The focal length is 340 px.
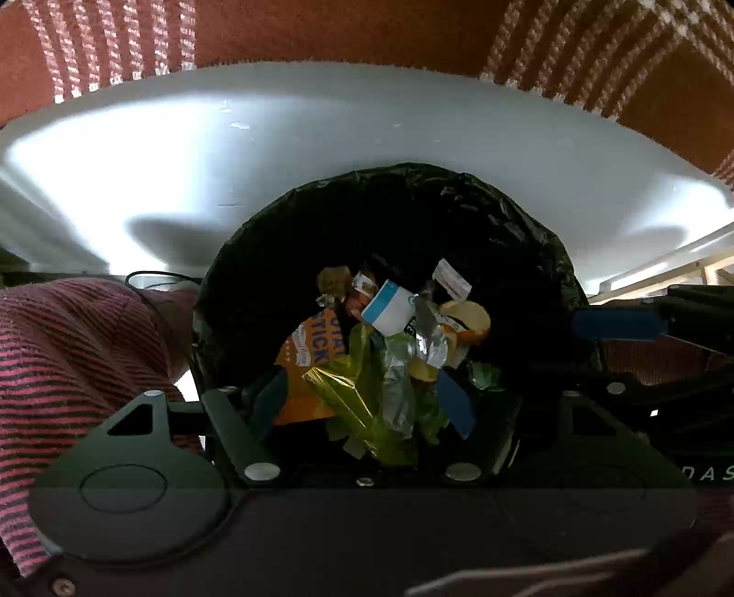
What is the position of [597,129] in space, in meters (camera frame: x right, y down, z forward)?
(0.184, -0.126, 0.203)

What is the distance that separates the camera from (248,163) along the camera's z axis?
0.272 metres

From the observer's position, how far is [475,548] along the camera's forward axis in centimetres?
4.0

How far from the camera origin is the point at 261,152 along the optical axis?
25.8cm

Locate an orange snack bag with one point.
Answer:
(312, 353)

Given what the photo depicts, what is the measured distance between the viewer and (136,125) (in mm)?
201

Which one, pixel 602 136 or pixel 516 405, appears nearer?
pixel 516 405

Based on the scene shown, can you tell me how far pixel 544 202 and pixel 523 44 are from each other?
0.239 m

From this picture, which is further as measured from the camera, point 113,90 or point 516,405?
point 113,90

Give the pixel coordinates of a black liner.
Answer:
(394, 220)

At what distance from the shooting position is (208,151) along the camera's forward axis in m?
0.250

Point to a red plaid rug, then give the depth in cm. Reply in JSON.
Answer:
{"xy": [320, 27], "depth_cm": 10.7}

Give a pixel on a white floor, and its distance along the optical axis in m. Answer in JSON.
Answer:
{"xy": [229, 160], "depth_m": 0.265}

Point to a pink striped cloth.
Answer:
(69, 358)

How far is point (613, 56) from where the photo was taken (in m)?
0.099

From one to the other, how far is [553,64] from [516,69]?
0.065 ft

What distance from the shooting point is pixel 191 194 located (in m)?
0.313

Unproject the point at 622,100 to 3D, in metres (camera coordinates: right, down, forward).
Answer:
(0.137, -0.100, 0.122)

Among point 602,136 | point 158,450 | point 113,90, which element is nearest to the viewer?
point 158,450

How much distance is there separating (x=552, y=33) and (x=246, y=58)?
0.435ft

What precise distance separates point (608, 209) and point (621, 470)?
37.6 centimetres

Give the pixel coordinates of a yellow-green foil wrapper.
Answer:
[348,394]

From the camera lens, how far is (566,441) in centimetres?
6.2
